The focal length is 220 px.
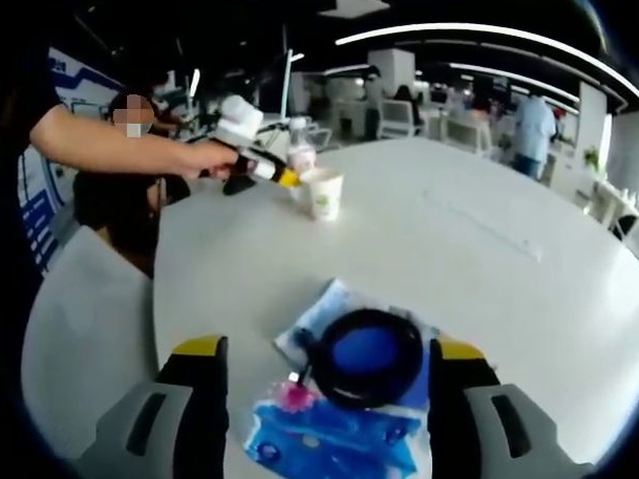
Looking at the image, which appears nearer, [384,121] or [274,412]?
[274,412]

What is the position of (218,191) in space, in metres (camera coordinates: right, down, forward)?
(-0.293, -0.140, 0.590)

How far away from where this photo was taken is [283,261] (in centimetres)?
32.8

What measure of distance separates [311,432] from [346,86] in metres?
4.760

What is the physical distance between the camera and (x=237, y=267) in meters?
0.325

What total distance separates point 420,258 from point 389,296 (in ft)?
0.288

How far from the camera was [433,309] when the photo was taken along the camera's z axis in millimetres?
231

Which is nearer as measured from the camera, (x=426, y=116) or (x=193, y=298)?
(x=193, y=298)

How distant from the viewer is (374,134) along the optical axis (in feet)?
10.606

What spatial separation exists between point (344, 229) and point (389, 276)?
0.415ft

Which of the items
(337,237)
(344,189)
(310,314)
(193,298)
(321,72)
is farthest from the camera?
(321,72)

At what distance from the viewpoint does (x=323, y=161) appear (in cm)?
68.7

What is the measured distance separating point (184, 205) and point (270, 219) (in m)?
0.321

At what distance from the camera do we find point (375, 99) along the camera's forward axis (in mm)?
2972

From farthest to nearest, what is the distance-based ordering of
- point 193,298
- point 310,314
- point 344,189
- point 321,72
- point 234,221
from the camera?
point 321,72 > point 344,189 > point 234,221 > point 193,298 > point 310,314

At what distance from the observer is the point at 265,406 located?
0.137 m

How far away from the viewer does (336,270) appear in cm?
30.2

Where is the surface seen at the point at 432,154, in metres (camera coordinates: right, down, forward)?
(0.427, -0.324, 0.722)

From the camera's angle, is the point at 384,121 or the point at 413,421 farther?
the point at 384,121

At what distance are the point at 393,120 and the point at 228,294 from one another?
2814 millimetres

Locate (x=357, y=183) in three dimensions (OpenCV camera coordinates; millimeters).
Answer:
(92, -136, 527)

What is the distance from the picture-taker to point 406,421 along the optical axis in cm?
12.5

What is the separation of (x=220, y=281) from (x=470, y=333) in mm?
339
